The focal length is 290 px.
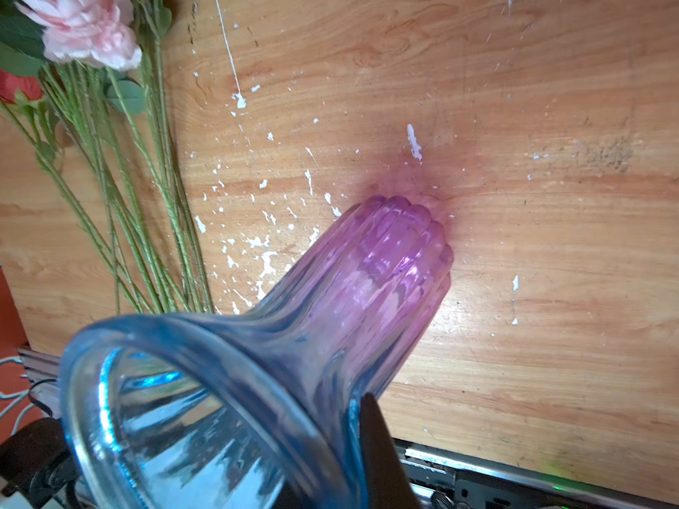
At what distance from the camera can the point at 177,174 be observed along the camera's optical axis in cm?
33.1

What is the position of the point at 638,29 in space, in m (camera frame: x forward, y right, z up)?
(0.172, 0.190, 0.133)

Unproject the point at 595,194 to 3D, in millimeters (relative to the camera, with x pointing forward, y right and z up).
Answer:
(202, 187, 41)

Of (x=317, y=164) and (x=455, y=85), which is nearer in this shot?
(x=455, y=85)

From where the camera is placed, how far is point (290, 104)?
0.263 meters

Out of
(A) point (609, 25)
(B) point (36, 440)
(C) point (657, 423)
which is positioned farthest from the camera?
(B) point (36, 440)

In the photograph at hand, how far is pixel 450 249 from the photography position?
24.6 cm

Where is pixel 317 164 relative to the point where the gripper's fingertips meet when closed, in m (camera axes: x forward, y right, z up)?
(0.173, -0.022, 0.128)

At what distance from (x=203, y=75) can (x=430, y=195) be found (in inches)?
9.90

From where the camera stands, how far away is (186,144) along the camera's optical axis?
0.315 meters

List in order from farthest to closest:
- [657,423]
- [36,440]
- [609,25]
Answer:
[36,440] → [657,423] → [609,25]

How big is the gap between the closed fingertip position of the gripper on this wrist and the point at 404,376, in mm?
225

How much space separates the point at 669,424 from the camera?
0.742ft

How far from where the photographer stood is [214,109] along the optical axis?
29.1cm

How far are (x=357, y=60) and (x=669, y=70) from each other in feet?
0.681

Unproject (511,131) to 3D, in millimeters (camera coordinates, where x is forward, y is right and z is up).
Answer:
(209, 130, 87)

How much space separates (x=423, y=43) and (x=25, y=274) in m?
0.699

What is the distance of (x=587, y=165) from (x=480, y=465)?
283 millimetres

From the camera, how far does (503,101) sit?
206 mm

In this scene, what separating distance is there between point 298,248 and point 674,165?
0.296 m

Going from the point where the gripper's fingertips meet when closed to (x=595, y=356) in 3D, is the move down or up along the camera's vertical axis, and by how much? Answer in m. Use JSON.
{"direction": "down", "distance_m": 0.031}

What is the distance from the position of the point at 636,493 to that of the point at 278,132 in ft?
1.450

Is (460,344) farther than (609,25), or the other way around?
(460,344)

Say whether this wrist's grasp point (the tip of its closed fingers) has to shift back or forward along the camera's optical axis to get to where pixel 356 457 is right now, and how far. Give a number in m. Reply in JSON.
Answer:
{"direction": "back", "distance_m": 0.019}

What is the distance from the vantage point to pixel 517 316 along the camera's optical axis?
244 millimetres

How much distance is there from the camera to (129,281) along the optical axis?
0.403 m

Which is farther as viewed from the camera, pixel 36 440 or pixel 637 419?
pixel 36 440
